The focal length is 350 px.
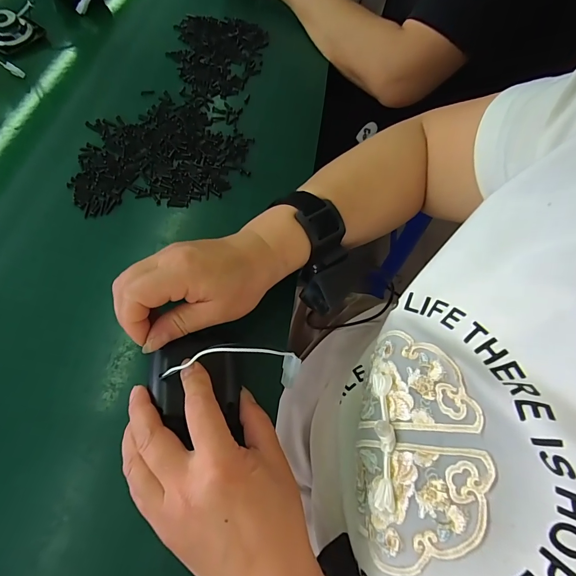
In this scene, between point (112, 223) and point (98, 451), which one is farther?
point (112, 223)

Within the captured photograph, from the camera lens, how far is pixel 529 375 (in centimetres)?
20.0

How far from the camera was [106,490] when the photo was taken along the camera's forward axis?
0.228 m

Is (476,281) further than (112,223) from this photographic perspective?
No

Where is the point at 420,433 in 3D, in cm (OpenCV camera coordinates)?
(7.6, 8.5, 22.5)

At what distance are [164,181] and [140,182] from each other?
0.95 inches

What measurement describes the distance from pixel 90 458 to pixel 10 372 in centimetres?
9.4

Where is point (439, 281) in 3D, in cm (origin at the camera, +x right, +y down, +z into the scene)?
(10.0, -0.6, 25.2)

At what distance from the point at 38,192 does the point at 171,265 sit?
0.687 feet

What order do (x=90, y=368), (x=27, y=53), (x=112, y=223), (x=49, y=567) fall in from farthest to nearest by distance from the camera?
(x=27, y=53)
(x=112, y=223)
(x=90, y=368)
(x=49, y=567)

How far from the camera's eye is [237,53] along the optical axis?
18.14 inches

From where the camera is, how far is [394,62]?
0.431 meters

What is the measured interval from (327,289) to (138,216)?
0.194 meters

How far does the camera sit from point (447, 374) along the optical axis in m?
0.216

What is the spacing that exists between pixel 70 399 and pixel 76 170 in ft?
0.739

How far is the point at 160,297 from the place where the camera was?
0.217m

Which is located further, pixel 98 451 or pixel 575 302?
pixel 98 451

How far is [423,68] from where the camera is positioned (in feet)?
1.431

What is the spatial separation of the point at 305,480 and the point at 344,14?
56.2 centimetres

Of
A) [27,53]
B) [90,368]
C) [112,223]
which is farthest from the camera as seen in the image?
[27,53]

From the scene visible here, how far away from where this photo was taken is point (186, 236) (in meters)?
0.326

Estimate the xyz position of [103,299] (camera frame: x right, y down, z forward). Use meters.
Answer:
(-0.159, 0.009, 0.287)

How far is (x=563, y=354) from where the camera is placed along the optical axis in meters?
0.189
